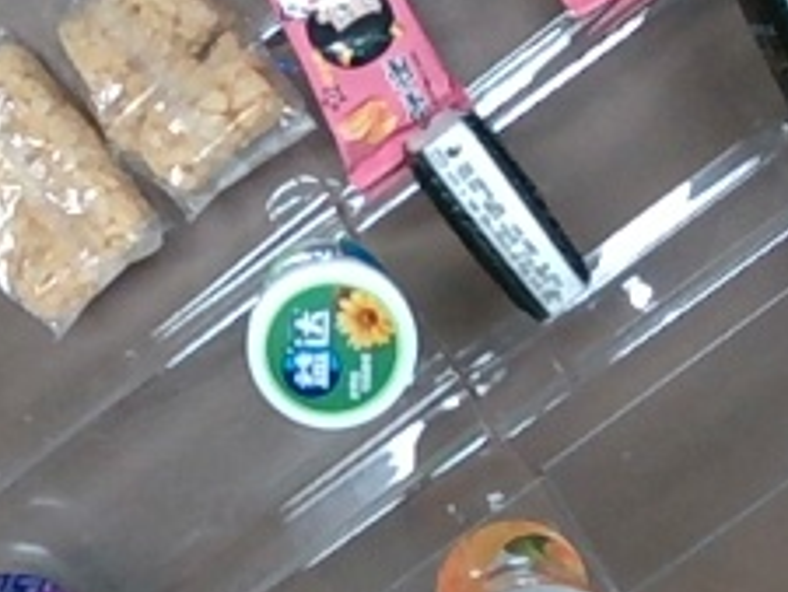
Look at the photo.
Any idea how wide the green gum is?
5.6 centimeters.
